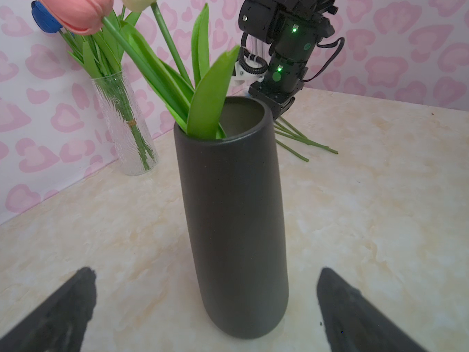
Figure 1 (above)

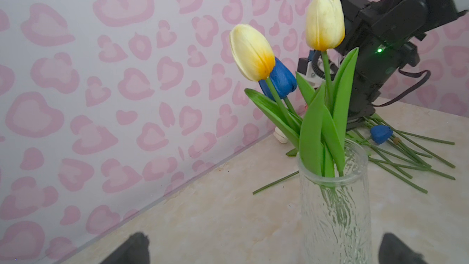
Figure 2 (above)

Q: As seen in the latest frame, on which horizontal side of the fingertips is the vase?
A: right
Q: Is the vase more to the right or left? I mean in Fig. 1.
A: left
